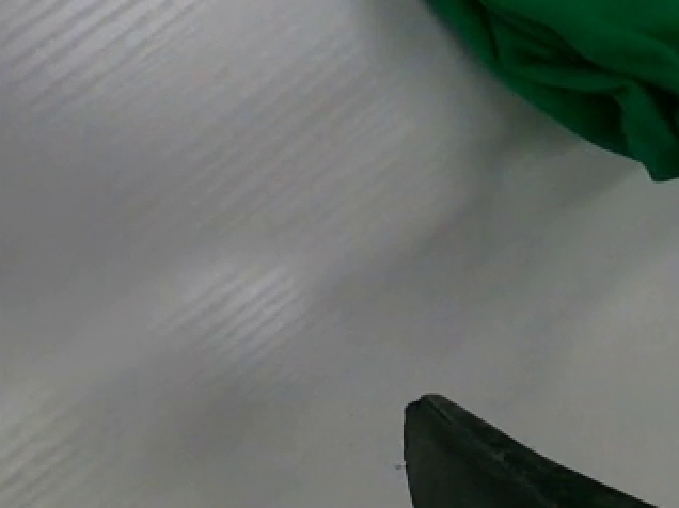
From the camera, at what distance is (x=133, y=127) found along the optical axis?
231 millimetres

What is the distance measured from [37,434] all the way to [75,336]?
30 millimetres

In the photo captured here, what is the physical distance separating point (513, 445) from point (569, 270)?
21.7 cm

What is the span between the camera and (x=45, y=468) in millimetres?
227

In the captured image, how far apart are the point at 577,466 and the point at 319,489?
116mm

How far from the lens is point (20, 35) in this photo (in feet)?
0.698

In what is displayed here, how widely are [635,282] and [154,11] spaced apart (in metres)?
0.211

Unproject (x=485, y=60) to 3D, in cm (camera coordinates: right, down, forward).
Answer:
(4.4, -5.9, 27.1)

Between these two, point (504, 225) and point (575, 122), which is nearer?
point (575, 122)

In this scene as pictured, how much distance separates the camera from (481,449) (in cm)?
11.4

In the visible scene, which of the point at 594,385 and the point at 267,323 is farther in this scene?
the point at 594,385

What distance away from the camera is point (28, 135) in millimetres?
216

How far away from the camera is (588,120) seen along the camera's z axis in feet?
0.893

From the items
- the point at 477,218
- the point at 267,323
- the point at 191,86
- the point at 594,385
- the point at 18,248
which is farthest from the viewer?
the point at 594,385

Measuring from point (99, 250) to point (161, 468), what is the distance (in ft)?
0.228

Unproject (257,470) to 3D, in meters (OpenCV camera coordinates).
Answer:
(-0.026, 0.069, 0.263)

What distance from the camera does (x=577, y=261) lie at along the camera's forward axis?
1.062 ft

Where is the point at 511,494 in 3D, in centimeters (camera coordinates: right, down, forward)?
(2.0, 2.8, 9.8)

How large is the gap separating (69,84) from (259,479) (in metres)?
0.134

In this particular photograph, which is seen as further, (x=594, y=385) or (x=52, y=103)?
(x=594, y=385)

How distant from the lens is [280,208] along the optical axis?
0.258 meters

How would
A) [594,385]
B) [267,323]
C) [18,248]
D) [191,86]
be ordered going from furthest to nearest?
1. [594,385]
2. [267,323]
3. [191,86]
4. [18,248]

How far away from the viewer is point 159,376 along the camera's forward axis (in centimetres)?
24.2
